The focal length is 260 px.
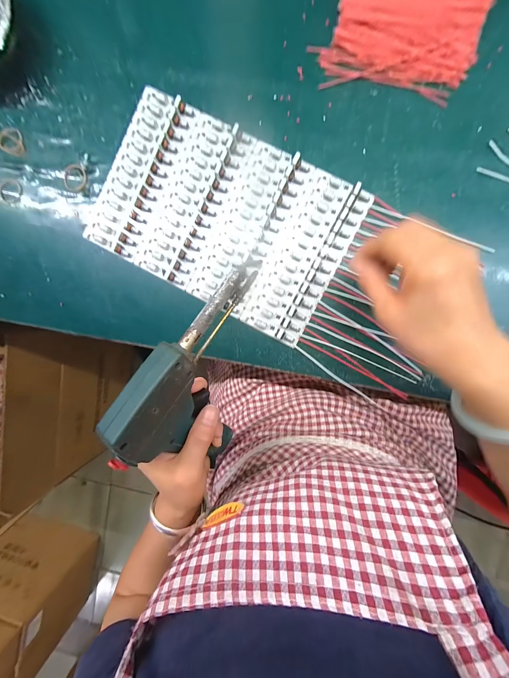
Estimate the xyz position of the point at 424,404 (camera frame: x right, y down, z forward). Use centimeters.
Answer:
(22.9, 8.8, 34.9)

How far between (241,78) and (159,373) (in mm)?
348

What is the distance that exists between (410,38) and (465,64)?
6.5cm

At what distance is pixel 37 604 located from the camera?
929 mm

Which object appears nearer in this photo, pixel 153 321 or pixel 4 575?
pixel 153 321

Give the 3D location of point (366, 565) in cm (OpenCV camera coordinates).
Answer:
(7.4, 14.9, 17.1)

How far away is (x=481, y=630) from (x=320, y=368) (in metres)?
0.21

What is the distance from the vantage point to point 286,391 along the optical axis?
0.40 meters

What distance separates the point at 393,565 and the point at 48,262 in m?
0.47

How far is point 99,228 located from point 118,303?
3.68 inches

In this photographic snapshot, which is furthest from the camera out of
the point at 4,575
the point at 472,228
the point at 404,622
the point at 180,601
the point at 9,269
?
the point at 4,575

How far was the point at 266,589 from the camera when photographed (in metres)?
0.17

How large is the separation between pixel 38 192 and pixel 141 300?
0.19 metres

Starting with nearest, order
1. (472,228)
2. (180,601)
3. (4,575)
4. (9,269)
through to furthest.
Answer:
1. (180,601)
2. (472,228)
3. (9,269)
4. (4,575)

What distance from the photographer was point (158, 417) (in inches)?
7.66

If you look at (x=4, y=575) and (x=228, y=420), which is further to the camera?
(x=4, y=575)

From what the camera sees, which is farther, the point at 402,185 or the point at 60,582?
the point at 60,582

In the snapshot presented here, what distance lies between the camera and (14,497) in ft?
2.07

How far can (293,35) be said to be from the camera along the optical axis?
0.947 feet

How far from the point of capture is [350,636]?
0.486 ft

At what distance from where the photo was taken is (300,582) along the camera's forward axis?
0.17 metres

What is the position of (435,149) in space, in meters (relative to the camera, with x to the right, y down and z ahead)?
(0.199, -0.209, 0.286)

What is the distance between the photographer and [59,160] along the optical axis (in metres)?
0.33
